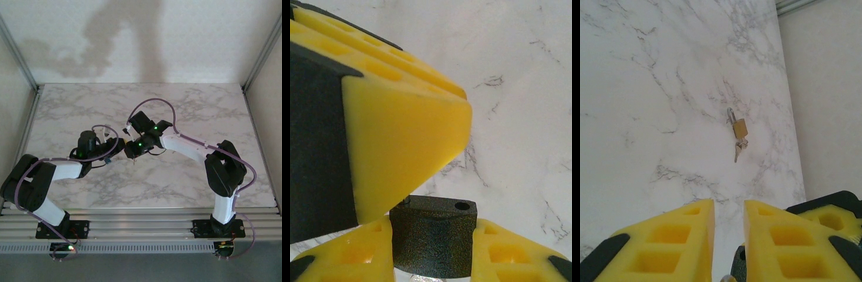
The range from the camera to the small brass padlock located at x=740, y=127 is 13.1 inches.
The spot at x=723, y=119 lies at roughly 12.2 inches from the camera.
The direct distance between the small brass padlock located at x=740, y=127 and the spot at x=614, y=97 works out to 7.6 inches.
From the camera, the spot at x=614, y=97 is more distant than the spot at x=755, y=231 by 4.2 inches.
